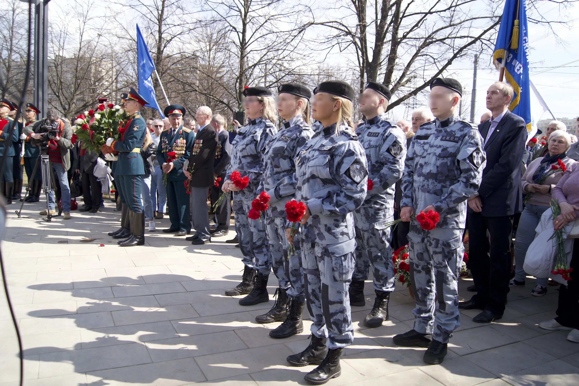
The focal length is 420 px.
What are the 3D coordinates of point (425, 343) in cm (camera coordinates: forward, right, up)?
(355, 115, -127)

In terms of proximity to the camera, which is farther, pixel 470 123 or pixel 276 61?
pixel 276 61

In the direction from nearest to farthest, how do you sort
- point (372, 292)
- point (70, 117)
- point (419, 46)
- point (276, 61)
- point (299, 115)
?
point (299, 115) < point (372, 292) < point (419, 46) < point (276, 61) < point (70, 117)

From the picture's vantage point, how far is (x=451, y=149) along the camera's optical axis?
11.0 feet

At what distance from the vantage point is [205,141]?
6.87 meters

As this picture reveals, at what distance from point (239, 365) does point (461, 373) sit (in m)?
1.67

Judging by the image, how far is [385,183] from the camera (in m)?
3.86

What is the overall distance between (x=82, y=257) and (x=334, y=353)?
14.4 feet

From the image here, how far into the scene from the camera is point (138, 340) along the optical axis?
350 centimetres

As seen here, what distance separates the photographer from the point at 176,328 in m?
3.76

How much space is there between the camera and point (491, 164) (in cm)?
422

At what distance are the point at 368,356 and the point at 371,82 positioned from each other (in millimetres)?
2538

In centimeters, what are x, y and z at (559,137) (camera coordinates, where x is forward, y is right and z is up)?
(511, 330, 68)

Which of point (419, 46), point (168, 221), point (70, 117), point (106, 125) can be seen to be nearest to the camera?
point (106, 125)

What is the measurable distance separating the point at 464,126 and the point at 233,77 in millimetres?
13051

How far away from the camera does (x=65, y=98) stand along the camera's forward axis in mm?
20109

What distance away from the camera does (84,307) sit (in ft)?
13.6

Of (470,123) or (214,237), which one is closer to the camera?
(470,123)

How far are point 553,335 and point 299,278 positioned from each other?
245 cm

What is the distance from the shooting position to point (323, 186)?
2.91 meters

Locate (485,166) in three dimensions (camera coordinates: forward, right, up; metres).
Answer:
(3.79, 1.77, 0.24)

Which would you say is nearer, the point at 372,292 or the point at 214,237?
the point at 372,292

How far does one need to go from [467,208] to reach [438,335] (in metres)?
1.76
